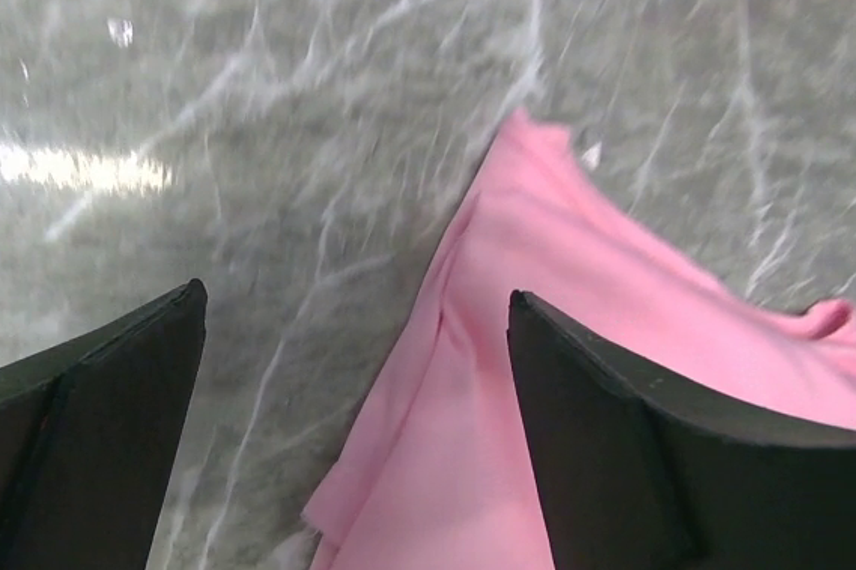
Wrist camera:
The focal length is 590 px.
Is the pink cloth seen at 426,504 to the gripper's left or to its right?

Right!

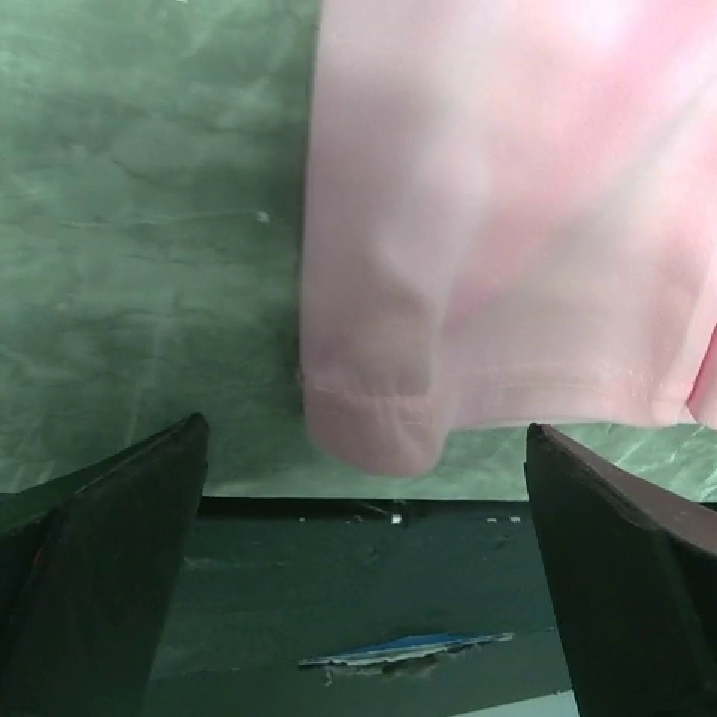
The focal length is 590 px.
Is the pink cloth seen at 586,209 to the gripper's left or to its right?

Right!

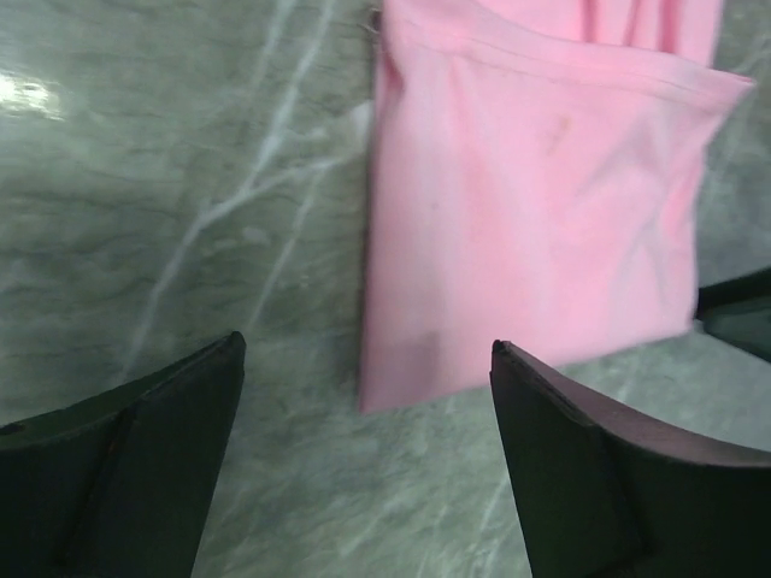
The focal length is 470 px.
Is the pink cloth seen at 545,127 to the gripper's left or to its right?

Right!

